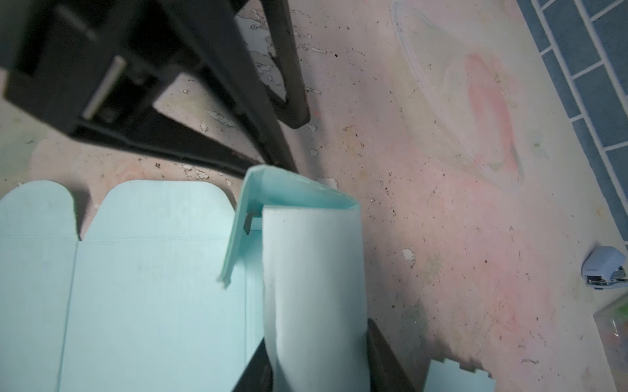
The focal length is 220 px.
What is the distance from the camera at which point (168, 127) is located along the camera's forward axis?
0.08m

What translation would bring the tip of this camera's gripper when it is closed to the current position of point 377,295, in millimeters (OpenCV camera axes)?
(54, 25, 105)

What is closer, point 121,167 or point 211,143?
point 211,143

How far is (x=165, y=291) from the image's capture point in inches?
5.87

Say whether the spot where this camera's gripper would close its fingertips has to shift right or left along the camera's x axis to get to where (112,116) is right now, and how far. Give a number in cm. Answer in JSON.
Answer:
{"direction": "left", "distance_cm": 6.4}

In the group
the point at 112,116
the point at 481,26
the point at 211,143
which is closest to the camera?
the point at 112,116

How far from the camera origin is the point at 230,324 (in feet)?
0.51

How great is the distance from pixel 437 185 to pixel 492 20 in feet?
1.00

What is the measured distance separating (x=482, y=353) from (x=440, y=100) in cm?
26.9

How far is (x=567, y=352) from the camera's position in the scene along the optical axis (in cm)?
26.9

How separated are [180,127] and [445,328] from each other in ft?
0.86

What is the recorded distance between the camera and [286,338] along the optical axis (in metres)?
0.07

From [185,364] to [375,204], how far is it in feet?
0.62

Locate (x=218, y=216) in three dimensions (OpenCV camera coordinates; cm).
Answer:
(-7.6, 0.8, 16.7)

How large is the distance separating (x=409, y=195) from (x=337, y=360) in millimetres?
189

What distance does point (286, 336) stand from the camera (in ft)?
0.24

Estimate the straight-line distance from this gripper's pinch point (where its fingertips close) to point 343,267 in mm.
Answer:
33

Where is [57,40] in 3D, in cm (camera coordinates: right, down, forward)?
(-5.7, -3.4, 4.8)

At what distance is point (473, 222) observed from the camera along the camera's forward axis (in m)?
0.26

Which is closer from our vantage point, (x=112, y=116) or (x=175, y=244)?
(x=112, y=116)

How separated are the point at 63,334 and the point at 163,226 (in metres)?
0.07

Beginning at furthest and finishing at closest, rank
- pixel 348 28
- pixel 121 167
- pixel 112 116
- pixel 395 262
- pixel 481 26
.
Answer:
pixel 481 26 > pixel 348 28 > pixel 395 262 > pixel 121 167 > pixel 112 116

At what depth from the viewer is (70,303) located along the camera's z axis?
133 millimetres

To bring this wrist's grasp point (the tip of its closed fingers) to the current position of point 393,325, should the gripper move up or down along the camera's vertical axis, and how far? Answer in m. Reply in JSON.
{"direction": "down", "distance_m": 0.051}

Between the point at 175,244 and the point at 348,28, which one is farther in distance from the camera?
the point at 348,28

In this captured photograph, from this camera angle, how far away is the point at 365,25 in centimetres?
25.6

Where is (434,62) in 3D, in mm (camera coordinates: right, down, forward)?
(149, -172, 285)
